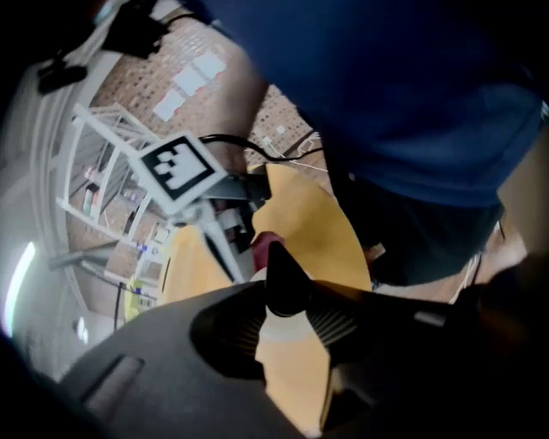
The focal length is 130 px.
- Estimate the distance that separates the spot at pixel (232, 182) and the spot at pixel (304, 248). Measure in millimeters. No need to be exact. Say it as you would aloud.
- One hundred ninety-four millimetres.
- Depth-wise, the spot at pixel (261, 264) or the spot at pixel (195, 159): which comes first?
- The spot at pixel (195, 159).
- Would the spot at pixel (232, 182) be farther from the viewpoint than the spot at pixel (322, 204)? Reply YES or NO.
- NO.
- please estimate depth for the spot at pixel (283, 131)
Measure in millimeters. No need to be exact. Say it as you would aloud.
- One thousand five hundred ninety-six millimetres.
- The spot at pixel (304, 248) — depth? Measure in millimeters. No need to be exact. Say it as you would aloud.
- Two hundred fifty-seven millimetres.
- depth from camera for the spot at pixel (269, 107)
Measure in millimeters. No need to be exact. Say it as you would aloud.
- One thousand three hundred sixty-nine millimetres.
